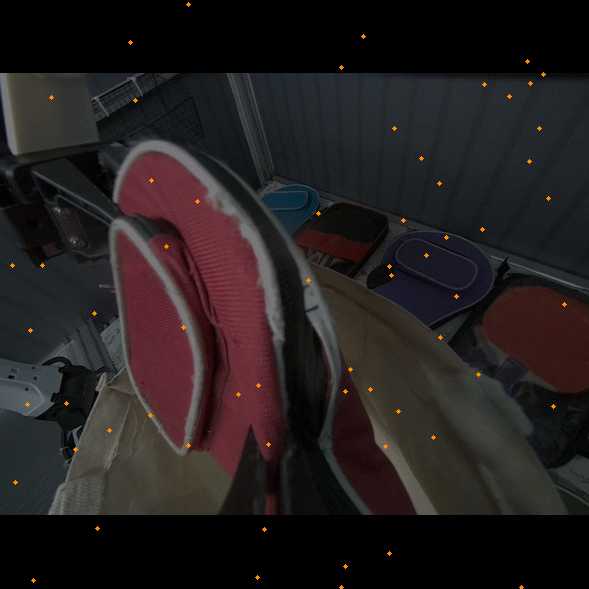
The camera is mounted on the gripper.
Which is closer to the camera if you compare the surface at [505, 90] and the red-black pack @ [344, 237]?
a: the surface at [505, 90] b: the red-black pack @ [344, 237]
a
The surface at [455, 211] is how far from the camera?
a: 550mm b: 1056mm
a
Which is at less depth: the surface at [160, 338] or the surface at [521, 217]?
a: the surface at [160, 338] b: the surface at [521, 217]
a
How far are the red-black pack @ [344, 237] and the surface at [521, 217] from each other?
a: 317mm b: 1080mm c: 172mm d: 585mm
a
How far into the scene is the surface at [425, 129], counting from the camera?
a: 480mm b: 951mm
a
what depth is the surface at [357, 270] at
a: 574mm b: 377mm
a
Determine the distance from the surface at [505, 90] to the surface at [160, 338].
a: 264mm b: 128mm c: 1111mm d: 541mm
d
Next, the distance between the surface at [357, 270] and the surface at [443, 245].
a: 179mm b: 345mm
a
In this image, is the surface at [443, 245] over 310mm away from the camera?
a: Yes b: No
a
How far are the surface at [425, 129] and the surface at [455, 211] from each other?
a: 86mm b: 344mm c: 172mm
c
